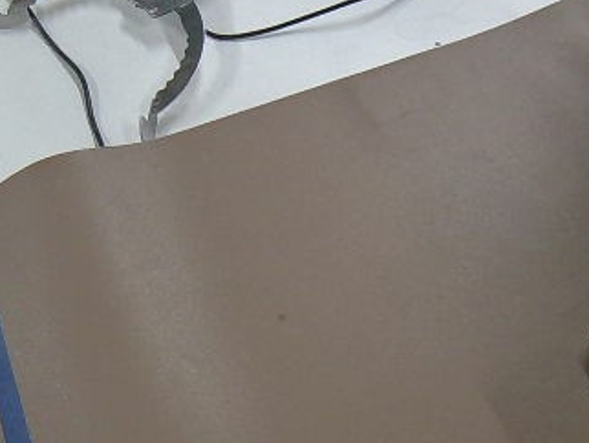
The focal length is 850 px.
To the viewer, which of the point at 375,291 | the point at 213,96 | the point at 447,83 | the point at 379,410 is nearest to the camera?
the point at 379,410

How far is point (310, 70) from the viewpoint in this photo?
23.45 inches

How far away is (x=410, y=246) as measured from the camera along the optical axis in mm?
391

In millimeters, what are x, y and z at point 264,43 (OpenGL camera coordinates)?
(-20, 124, -610)

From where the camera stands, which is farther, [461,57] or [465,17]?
[465,17]

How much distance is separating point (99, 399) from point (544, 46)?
0.29 m

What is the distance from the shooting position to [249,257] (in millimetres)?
394

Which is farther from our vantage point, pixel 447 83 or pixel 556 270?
pixel 447 83

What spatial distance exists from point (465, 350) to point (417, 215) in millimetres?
72

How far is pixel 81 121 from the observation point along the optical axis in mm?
579

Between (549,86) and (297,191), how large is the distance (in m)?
0.14

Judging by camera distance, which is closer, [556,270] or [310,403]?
[310,403]

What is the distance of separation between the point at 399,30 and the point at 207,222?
27.3cm

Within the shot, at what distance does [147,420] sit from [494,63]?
252 mm

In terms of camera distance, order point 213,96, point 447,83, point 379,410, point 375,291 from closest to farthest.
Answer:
point 379,410 < point 375,291 < point 447,83 < point 213,96

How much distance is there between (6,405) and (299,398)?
0.404ft

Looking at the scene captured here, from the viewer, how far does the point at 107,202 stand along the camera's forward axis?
41.2 centimetres

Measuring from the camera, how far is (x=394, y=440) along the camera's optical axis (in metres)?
0.34

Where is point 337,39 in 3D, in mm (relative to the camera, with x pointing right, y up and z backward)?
(31, 127, -609)

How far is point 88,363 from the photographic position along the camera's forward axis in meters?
0.37

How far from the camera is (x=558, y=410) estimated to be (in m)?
0.34

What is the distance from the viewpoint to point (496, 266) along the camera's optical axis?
0.38 m

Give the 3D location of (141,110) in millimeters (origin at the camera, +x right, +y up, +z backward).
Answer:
(-101, 73, -582)
